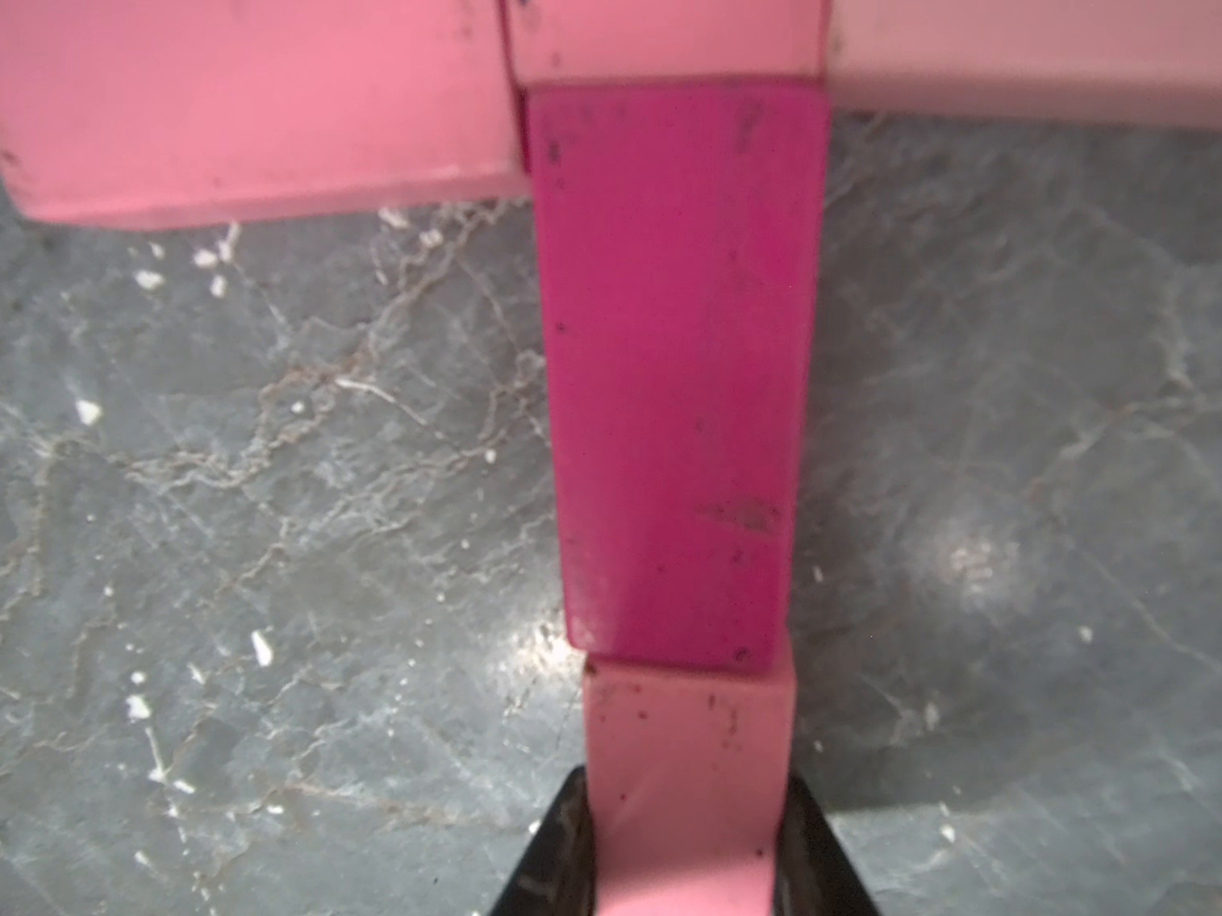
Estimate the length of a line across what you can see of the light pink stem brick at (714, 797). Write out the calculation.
True size ≈ 2.9 cm
Opposite edges: (588, 797), (785, 797)
Size in the image = 785 - 588 = 197 px
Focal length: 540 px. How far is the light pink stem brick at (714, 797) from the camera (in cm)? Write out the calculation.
Distance from the camera = focal length · true size / size in the image = 540 · 2.9 / 197 = 7.9 cm
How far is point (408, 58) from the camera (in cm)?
5.1
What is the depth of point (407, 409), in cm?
7.9
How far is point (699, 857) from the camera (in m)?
0.083
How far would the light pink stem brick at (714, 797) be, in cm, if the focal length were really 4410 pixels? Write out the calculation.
Distance from the camera = focal length · true size / size in the image = 4410 · 2.9 / 197 = 64.9 cm
